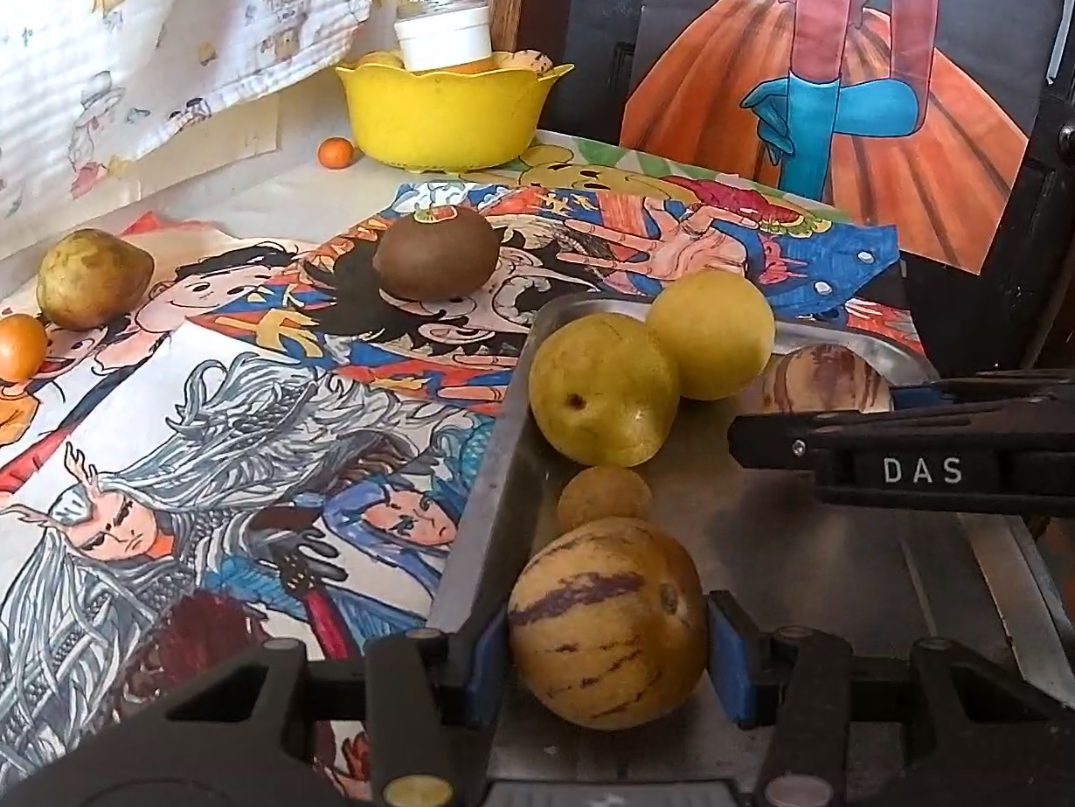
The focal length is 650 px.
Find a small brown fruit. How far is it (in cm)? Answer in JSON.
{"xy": [604, 499], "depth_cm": 19.5}
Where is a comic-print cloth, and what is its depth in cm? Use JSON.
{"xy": [193, 436], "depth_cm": 21.0}
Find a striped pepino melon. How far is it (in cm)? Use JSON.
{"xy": [608, 624], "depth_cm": 12.5}
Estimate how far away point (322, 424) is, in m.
0.233
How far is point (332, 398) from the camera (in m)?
0.247
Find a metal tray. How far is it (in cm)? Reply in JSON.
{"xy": [831, 541], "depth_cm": 22.4}
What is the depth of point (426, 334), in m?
0.302
